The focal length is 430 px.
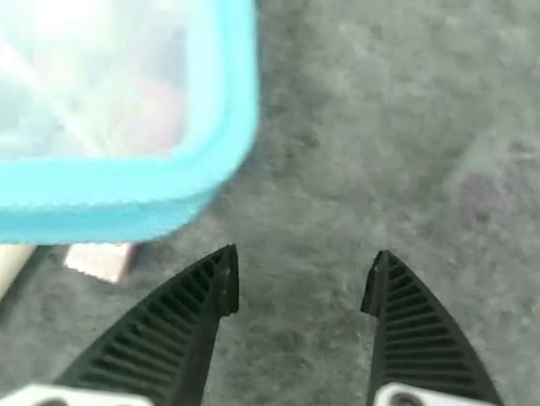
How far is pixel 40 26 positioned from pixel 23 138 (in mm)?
36

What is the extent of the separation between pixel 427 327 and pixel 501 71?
110 mm

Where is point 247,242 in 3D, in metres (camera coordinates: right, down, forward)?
(-0.007, 0.013, 0.140)

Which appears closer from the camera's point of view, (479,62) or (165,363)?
(165,363)

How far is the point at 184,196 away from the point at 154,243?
0.057m

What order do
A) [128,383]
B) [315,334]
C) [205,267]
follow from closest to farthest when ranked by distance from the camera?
[128,383] → [205,267] → [315,334]

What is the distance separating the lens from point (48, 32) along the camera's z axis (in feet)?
0.439

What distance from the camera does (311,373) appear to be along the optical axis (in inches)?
5.45

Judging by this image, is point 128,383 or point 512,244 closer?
point 128,383

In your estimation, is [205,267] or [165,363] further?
[205,267]

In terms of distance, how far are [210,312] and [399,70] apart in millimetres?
107

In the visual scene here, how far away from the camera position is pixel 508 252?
153mm

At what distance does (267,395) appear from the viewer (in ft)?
0.447

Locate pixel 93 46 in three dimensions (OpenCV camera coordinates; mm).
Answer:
(-56, -50, 136)

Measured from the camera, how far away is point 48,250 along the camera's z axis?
13.1 cm

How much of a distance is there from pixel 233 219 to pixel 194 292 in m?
0.035

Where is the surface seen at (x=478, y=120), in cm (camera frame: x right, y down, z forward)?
(7.4, -2.9, 15.7)

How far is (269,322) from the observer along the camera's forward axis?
0.455 feet

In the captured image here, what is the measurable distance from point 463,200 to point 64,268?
0.436 ft

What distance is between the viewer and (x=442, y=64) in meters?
0.157

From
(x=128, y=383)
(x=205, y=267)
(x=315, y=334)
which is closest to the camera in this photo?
(x=128, y=383)

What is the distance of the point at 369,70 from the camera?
0.153 metres

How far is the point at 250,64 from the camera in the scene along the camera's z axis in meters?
0.095
